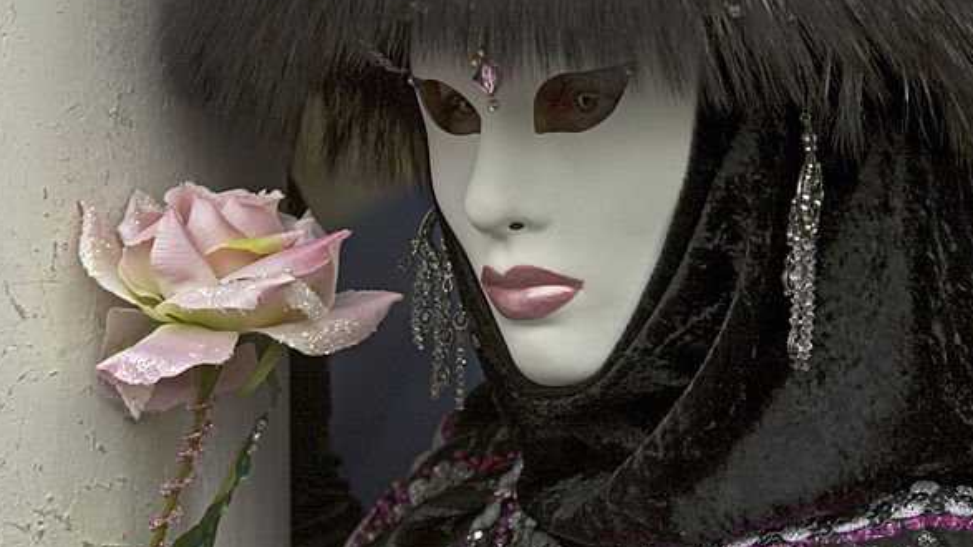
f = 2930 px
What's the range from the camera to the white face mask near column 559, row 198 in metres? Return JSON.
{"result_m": 1.27}
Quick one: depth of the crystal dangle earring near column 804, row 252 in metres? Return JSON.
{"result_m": 1.25}
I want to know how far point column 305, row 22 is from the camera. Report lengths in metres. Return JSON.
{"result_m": 1.27}
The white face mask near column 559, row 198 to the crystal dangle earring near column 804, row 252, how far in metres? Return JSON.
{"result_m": 0.11}
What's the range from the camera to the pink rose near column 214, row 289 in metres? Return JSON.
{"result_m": 1.30}
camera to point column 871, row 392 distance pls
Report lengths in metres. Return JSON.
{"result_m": 1.26}
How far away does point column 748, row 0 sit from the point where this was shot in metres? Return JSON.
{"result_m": 1.17}
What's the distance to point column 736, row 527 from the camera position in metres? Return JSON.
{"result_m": 1.28}
